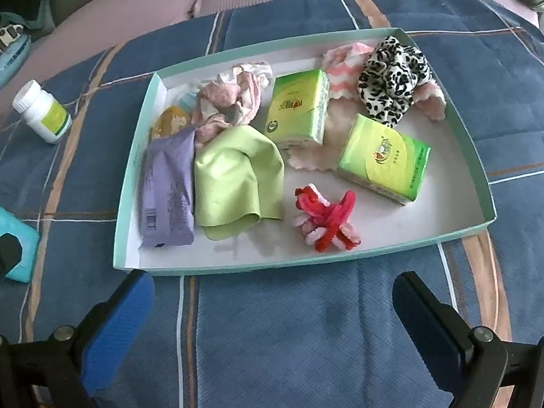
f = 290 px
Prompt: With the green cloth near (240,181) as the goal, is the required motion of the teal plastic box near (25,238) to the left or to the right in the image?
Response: Right.

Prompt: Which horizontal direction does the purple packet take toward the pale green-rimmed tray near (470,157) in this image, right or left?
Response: Right.

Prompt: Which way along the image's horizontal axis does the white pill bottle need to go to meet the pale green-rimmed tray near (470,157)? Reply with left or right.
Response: Right.

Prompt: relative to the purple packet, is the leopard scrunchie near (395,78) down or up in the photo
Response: Up.

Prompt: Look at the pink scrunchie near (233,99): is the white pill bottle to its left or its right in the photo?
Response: Left.

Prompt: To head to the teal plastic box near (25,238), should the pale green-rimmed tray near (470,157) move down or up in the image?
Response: Down.

